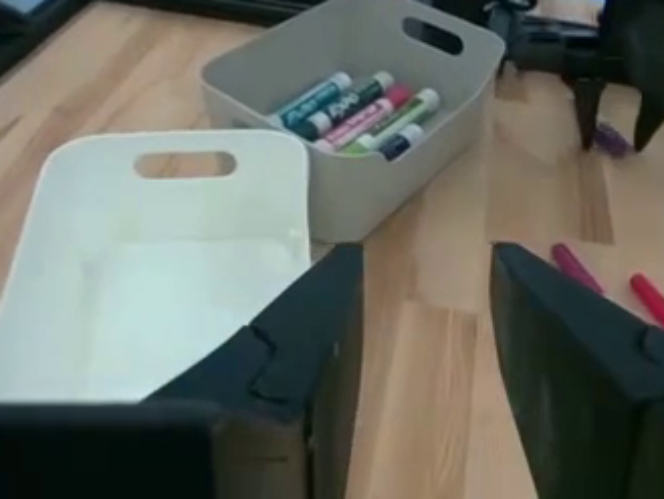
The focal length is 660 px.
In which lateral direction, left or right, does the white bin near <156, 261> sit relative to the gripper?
For the white bin near <156, 261>, it's left.
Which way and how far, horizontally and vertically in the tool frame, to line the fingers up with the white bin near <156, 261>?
It's 14.2 cm left and 13.8 cm down in the gripper's frame.
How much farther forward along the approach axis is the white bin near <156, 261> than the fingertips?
The white bin near <156, 261>: 25.7 cm.
